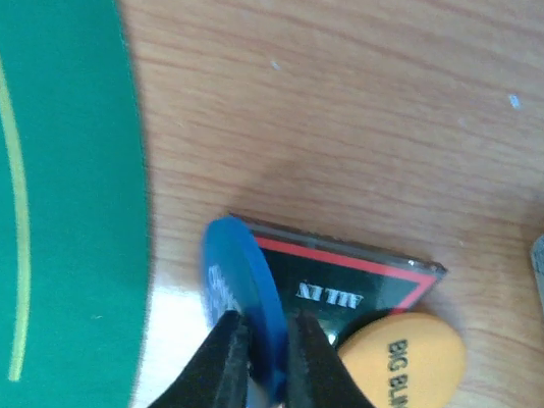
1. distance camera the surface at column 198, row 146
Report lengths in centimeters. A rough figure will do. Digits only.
12
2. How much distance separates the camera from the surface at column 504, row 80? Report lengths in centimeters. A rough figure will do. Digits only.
12
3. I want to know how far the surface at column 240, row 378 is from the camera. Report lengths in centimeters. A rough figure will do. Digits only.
8
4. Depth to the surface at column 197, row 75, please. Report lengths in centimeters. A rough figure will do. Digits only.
11
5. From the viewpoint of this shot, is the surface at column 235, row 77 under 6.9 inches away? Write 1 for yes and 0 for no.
1
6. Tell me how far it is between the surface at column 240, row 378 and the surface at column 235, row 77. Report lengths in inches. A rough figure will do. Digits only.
3
